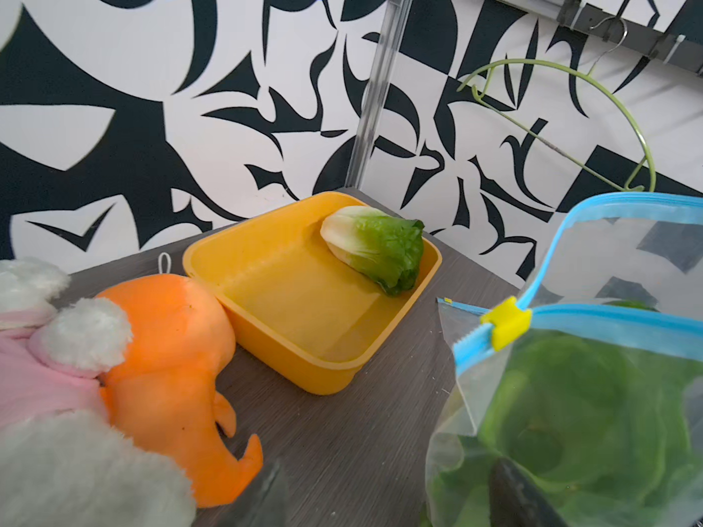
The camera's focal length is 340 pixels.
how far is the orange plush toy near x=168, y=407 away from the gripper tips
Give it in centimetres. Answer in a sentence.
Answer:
From the end effector fingertips to the orange plush toy near x=168, y=407 it is 23.1 centimetres.
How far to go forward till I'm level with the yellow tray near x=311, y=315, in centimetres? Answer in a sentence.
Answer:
Measured along the approach axis, the fingertips are short of the yellow tray near x=311, y=315 by 33.8 centimetres.
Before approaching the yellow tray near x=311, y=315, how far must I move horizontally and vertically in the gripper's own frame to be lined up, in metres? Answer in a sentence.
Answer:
The gripper should go 0.098 metres to the left and 0.154 metres down.
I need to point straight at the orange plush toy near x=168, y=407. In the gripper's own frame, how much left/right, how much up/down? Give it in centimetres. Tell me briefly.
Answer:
Go 16.3 centimetres to the left and 10.3 centimetres down.
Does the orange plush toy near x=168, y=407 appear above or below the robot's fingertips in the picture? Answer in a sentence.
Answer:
In the picture, the orange plush toy near x=168, y=407 is above the robot's fingertips.
